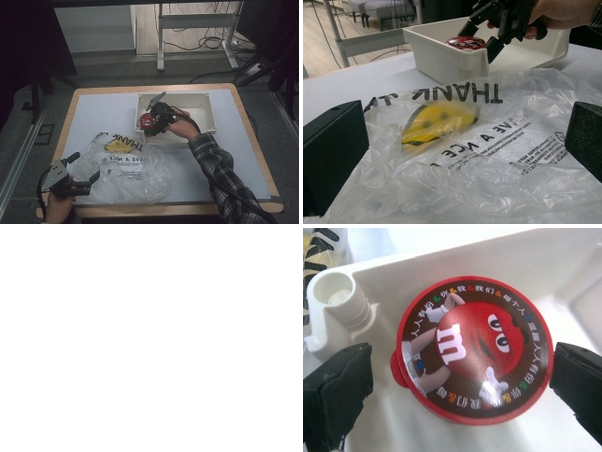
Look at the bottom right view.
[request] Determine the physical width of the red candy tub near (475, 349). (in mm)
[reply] Looks like 62 millimetres.
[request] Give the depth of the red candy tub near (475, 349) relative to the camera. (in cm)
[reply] Around 7.8 centimetres.
